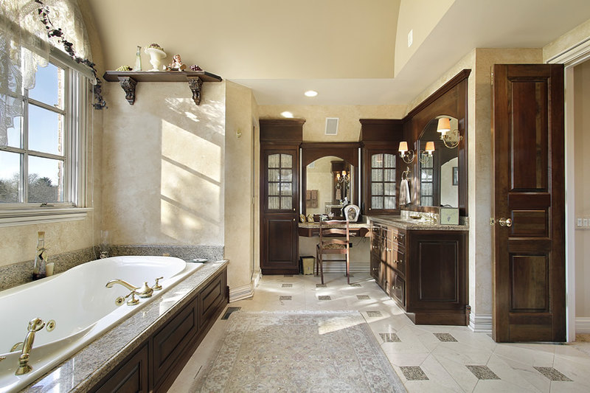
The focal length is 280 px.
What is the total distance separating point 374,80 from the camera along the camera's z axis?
3.20 meters

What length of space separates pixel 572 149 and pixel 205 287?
10.6 ft

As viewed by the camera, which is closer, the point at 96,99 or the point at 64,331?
the point at 64,331

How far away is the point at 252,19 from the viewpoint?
115 inches

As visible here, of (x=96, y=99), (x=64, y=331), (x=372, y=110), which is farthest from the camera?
(x=372, y=110)

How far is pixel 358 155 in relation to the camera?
464cm

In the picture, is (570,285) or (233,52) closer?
(570,285)

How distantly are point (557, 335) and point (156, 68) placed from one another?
4446mm

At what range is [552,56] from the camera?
2383 mm

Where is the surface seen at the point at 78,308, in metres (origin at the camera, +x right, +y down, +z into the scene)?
(-1.62, 0.84, 2.10)

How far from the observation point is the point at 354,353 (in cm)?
211

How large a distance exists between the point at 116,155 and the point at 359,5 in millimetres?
3038

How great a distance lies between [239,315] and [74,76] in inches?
111

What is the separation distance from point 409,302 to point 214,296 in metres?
1.87

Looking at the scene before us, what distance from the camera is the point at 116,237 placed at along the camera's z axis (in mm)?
3086

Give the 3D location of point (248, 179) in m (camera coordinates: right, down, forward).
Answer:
(-0.54, -0.20, 3.25)

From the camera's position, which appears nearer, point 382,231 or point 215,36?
point 215,36

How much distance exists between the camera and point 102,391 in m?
1.10

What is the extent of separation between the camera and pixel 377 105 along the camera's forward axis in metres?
4.14

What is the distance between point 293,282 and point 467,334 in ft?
7.03

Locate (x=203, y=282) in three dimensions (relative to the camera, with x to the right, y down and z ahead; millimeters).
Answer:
(-743, 698, 2281)

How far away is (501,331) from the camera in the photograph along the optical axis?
91.0 inches

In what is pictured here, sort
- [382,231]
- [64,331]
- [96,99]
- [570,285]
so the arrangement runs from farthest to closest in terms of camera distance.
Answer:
[382,231], [96,99], [570,285], [64,331]
